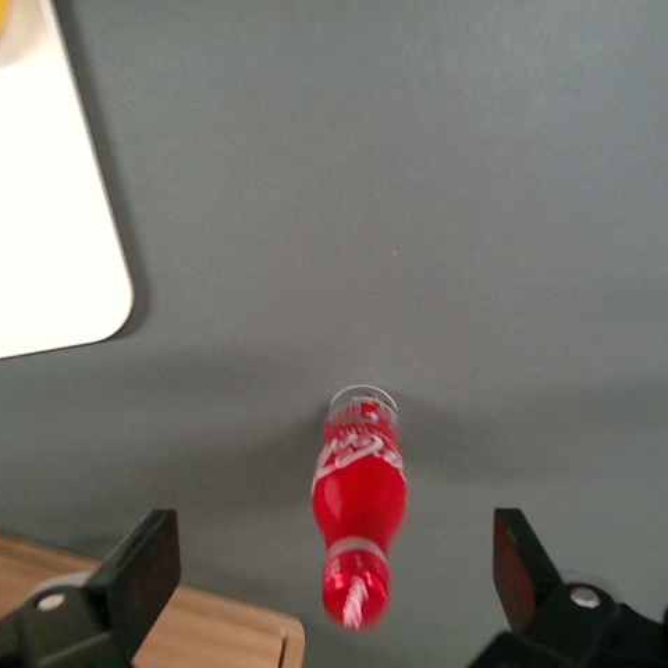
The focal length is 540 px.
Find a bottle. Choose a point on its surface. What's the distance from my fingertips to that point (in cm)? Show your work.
Where the fingertips would meet: at (330, 519), depth ≈ 15.5 cm
Bottle: at (359, 486), depth ≈ 25.4 cm
Forward = object depth − fingertip depth = 25.4 − 15.5 = 9.9 cm
Right of the fingertips ≈ 0.8 cm
Down from the fingertips ≈ 1.9 cm
Distance = √(forward² + right² + down²) = √(9.9² + 0.8² + 1.9²) = 10.1 cm
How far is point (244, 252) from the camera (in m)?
0.349
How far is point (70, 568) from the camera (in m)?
0.392
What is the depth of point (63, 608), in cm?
9.7
